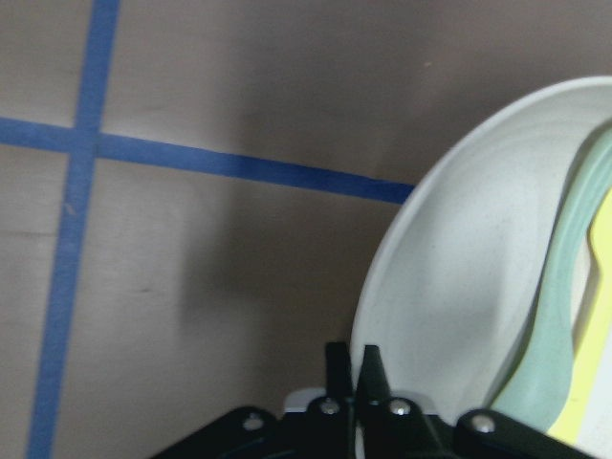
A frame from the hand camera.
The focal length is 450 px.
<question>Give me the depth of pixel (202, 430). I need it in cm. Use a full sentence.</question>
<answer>Pixel (202, 430) appears at a camera distance of 10.0 centimeters.</answer>
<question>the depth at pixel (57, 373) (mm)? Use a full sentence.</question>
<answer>Pixel (57, 373) has a depth from the camera of 189 millimeters.</answer>
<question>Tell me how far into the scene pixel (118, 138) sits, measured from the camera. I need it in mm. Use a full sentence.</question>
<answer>Relative to the camera, pixel (118, 138) sits at a depth of 184 millimeters.</answer>
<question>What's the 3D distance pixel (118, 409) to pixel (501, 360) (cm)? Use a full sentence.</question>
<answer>Measured point to point, pixel (118, 409) and pixel (501, 360) are 16.8 centimeters apart.</answer>
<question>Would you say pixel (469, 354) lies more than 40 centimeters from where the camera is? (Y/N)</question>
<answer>N.</answer>
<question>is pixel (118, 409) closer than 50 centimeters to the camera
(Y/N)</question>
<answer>Y.</answer>
